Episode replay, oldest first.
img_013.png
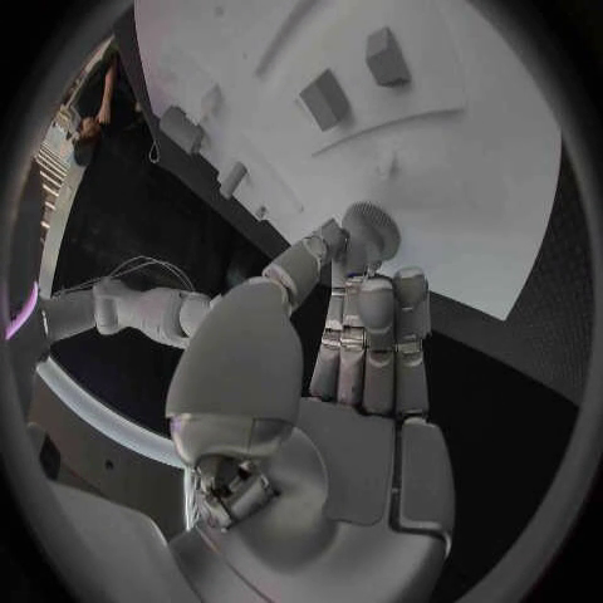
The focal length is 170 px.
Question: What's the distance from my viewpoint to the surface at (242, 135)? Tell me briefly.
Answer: It's 14.1 centimetres away.

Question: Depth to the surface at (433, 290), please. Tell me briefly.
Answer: Depth: 16.3 centimetres.

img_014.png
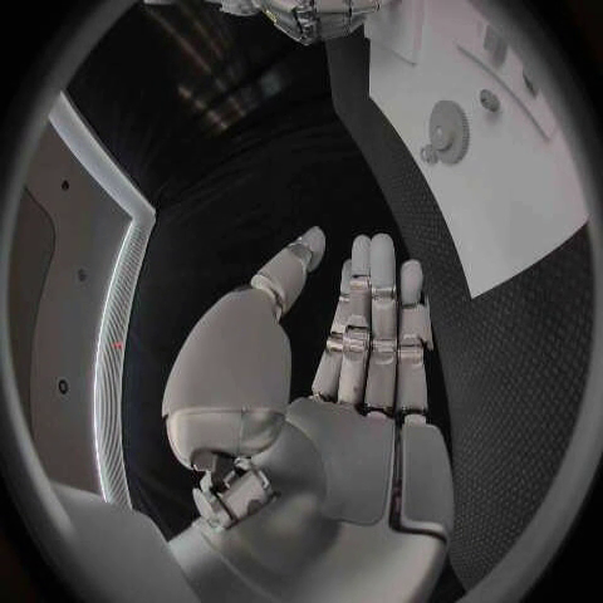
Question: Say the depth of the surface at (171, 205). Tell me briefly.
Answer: 131.5 centimetres.

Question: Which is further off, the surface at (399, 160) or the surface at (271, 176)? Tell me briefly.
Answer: I'd go with the surface at (271, 176).

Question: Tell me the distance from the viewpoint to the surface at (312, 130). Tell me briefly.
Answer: Roughly 111.4 centimetres from the viewpoint.

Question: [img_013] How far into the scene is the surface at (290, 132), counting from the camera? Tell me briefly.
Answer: Close to 11.1 centimetres.

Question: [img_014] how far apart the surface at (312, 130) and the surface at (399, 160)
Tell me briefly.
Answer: Roughly 124.9 centimetres.

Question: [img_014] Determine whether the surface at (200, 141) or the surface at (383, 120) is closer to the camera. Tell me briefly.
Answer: The surface at (383, 120) is closest.

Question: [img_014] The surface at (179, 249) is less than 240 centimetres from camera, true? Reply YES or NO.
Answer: YES.

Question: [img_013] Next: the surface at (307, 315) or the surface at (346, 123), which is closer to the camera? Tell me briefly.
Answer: The surface at (346, 123) is nearer the lens.

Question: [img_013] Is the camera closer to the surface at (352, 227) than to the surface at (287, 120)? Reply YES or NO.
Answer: NO.

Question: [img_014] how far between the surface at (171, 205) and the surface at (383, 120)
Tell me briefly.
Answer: It's about 190.7 centimetres.

